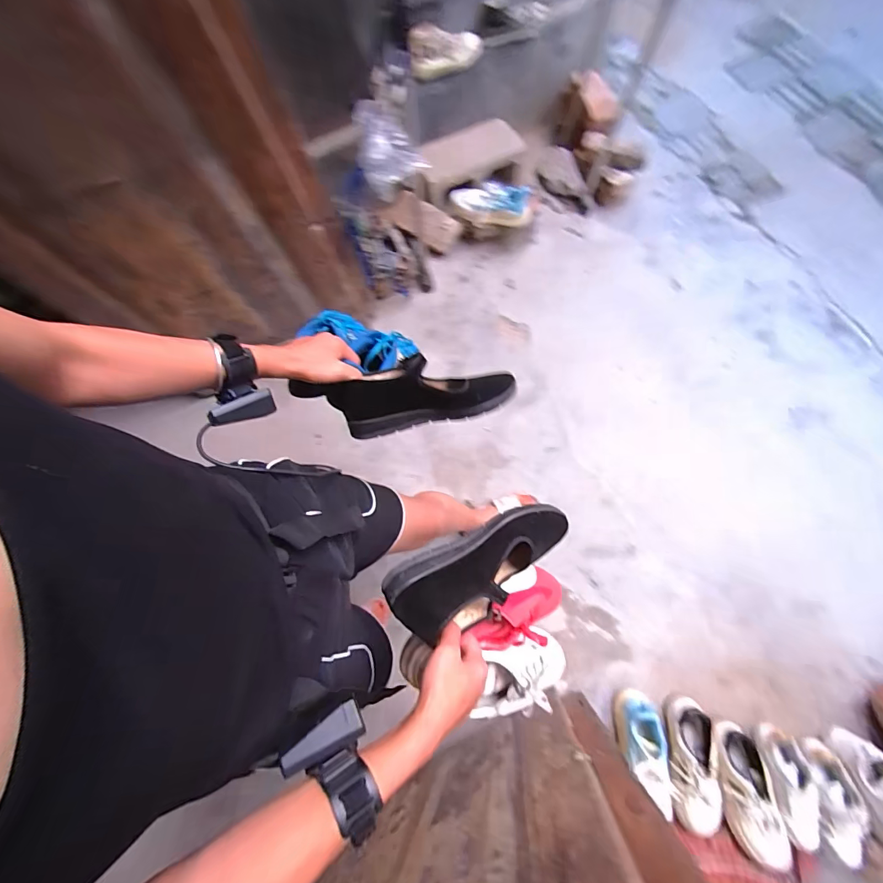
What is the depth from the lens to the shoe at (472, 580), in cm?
49.5
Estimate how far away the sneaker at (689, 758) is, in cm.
97.5
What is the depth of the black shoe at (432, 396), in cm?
57.5
